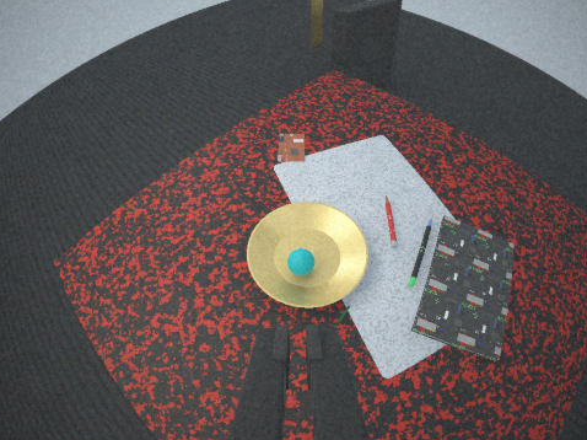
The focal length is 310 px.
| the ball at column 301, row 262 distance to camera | 42.4 cm |
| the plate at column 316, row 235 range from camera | 49.4 cm |
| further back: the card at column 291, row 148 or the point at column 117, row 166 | The point at column 117, row 166 |
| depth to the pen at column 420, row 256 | 45.9 cm |
